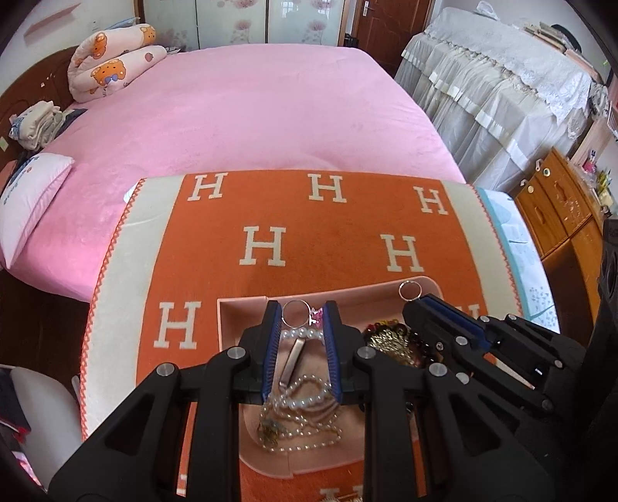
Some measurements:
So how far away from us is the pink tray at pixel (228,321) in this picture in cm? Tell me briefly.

Maybe 16.0cm.

